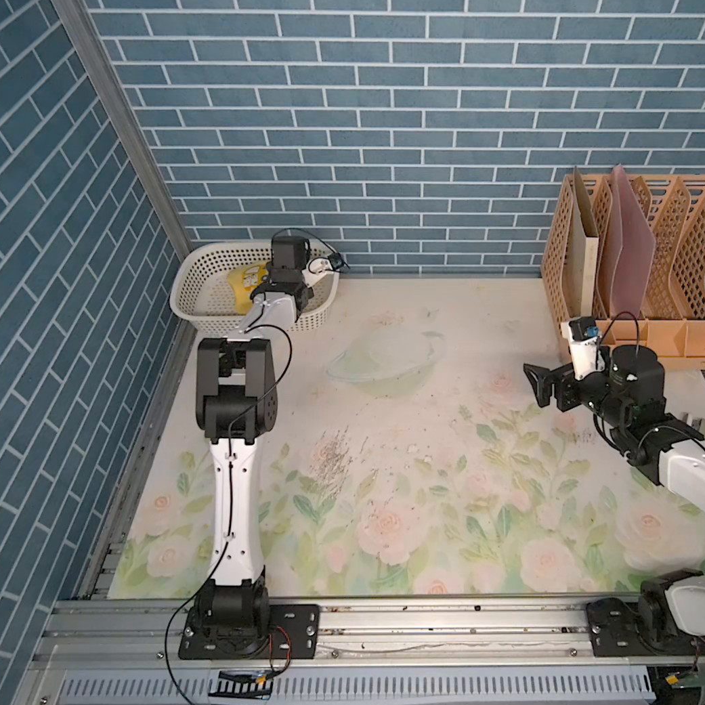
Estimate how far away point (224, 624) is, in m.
0.653
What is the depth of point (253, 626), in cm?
65.5
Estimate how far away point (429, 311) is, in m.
1.163
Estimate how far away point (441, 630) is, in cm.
76.6
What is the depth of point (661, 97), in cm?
92.9
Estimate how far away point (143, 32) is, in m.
0.837
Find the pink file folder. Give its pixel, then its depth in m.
(628, 242), 0.937 m
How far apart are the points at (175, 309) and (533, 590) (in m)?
0.871
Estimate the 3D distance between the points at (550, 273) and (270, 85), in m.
0.720
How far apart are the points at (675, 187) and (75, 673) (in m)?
1.351
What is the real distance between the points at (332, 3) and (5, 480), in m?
0.856
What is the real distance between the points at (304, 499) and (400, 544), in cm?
18.7
